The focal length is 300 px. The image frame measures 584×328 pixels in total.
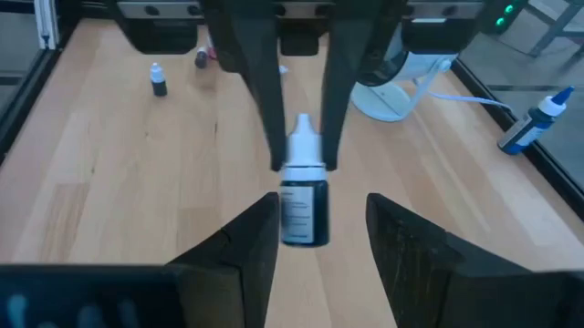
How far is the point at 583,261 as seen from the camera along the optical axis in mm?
368

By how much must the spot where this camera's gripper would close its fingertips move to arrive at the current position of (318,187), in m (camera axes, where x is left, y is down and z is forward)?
(0.000, -0.009, 0.004)

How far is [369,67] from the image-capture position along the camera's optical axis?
13.5 cm

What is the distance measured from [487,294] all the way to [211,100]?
0.44 m

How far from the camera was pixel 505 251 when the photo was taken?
1.178 feet

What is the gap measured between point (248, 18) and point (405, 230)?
3.97 inches

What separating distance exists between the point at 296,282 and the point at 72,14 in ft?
1.90

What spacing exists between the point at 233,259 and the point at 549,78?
3.39 meters

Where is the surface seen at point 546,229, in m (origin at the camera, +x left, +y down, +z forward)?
(-0.341, 0.089, 0.391)

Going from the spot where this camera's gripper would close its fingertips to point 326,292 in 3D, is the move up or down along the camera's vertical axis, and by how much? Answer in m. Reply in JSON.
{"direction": "down", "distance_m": 0.110}

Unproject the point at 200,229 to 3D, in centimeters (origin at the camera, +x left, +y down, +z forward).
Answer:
(9.6, 7.0, 31.4)

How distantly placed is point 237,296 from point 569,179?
57.2 centimetres

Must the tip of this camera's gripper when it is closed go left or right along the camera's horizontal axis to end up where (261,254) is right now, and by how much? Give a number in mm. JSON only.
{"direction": "left", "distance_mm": 19}

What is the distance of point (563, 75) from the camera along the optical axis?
2.59 meters

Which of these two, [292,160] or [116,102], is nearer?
[292,160]

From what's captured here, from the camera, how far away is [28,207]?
0.30 m

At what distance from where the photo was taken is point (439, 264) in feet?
0.20

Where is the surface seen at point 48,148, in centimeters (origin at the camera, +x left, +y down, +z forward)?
(28.6, -1.8, 34.6)

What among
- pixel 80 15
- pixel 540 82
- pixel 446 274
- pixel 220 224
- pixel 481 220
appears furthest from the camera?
pixel 540 82

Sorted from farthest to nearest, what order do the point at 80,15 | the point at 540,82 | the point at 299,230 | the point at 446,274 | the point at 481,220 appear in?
the point at 540,82
the point at 80,15
the point at 481,220
the point at 299,230
the point at 446,274

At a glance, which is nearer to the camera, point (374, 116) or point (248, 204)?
point (248, 204)

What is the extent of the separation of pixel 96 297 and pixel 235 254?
0.105ft

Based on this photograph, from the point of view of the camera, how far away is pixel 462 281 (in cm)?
5.6

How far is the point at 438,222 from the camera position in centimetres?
36.9

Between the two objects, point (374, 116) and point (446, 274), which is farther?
point (374, 116)

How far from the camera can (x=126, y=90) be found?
428 mm

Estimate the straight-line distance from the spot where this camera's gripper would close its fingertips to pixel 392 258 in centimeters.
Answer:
3.3
